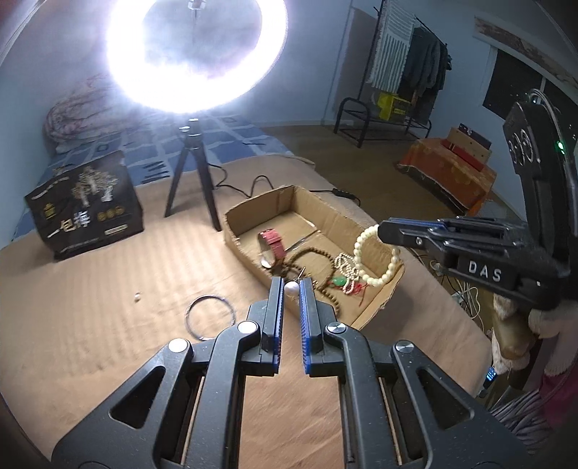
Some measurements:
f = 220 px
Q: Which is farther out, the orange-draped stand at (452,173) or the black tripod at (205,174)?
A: The orange-draped stand, by depth.
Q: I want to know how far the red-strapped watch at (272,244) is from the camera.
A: That's 0.307 m.
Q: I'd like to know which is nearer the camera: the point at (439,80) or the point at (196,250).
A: The point at (196,250) is nearer the lens.
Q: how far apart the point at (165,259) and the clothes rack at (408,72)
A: 2.383 m or so.
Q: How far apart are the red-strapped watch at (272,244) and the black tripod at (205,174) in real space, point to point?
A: ~0.174 m
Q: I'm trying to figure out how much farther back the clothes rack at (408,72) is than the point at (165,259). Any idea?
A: Just about 1.203 m.
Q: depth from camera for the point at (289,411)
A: The depth is 0.196 m.
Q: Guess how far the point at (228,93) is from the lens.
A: Roughly 0.285 m from the viewpoint.
